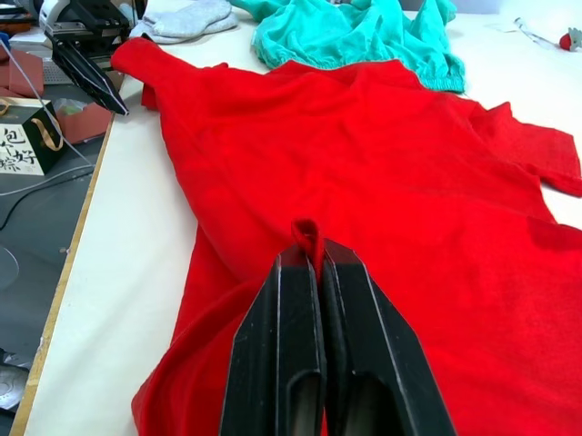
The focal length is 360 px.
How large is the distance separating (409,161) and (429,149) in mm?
30

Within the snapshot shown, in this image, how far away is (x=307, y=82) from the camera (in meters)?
0.33

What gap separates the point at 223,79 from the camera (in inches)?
12.10

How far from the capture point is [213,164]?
233mm

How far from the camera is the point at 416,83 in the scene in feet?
1.26

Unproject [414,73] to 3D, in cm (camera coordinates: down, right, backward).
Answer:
(-15.7, 13.3, -39.2)

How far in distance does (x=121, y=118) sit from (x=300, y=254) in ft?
0.93

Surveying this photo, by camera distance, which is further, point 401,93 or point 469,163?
point 401,93

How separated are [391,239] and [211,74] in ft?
0.69

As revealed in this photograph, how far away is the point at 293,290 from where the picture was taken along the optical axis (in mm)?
69

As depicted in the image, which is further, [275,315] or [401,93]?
[401,93]

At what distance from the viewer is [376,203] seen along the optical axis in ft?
0.77

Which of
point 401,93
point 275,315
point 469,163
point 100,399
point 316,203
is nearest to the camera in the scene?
point 275,315

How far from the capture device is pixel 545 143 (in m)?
0.33

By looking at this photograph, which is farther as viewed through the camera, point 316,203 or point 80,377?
point 316,203

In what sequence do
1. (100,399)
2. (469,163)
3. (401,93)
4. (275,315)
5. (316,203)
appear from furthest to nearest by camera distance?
(401,93) → (469,163) → (316,203) → (100,399) → (275,315)

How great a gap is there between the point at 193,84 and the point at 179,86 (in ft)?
0.04

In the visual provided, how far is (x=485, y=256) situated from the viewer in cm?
20.7

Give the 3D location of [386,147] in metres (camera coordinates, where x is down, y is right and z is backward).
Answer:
(-0.056, 0.077, -0.295)

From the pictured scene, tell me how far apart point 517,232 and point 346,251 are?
7.58 inches

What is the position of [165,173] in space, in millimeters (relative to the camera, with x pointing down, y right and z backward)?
(-30, -90, -255)

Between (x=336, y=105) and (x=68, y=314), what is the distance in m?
0.26

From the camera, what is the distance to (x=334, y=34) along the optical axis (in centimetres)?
46.8
